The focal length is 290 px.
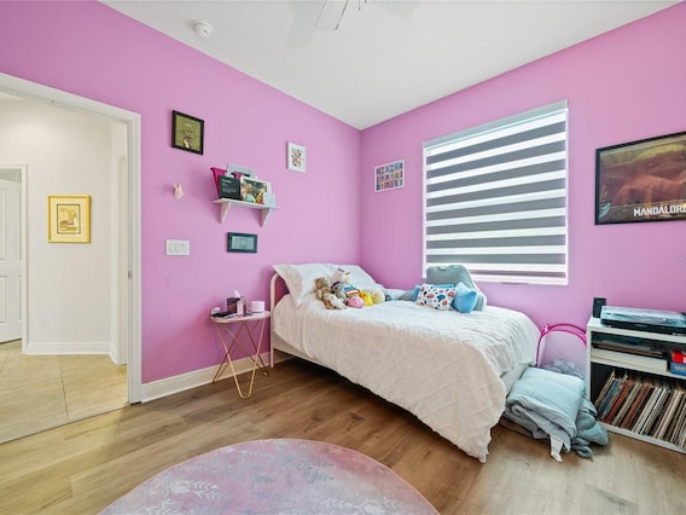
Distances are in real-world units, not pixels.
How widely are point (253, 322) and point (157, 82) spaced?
210cm

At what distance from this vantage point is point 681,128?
198cm

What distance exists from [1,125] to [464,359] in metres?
5.04

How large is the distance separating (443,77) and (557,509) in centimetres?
313

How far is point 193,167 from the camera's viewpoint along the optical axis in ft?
7.74

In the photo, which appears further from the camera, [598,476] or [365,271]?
[365,271]

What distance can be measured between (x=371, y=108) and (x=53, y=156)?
3.61m

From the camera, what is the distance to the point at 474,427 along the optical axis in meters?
1.53

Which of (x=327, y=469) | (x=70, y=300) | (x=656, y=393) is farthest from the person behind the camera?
(x=70, y=300)

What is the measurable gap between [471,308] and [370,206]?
191cm

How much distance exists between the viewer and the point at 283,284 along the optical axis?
299cm

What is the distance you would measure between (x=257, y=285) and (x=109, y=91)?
5.98 ft

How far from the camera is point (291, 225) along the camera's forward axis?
308cm

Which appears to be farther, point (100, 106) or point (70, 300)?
point (70, 300)

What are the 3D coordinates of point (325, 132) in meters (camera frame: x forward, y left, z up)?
(3.44, 0.21, 1.48)

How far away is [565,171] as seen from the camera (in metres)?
2.44

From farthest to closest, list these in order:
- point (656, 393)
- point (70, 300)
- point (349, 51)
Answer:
point (70, 300) → point (349, 51) → point (656, 393)

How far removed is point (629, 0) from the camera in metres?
1.95

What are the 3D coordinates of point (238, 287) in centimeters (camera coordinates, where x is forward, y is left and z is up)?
(264, 97, -27)

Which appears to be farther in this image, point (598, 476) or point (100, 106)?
point (100, 106)

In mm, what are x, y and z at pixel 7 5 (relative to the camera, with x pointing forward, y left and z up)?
(1594, 1908, 1431)

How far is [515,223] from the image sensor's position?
2.69 metres

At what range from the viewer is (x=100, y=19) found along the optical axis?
6.23ft
